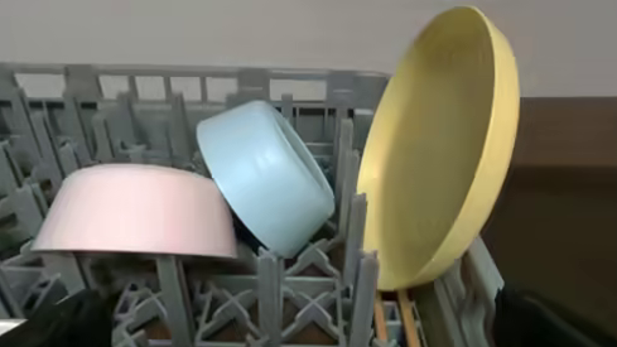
round yellow plate in view:
yes
more distant of the point at <167, 259> / the point at <575, 263>:
point at <575, 263>
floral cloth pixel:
not in frame
light blue bowl position in the image:
<268, 176>
farther from camera (the overturned pale pink bowl at <136, 210> vs the point at <613, 299>):
point at <613, 299>
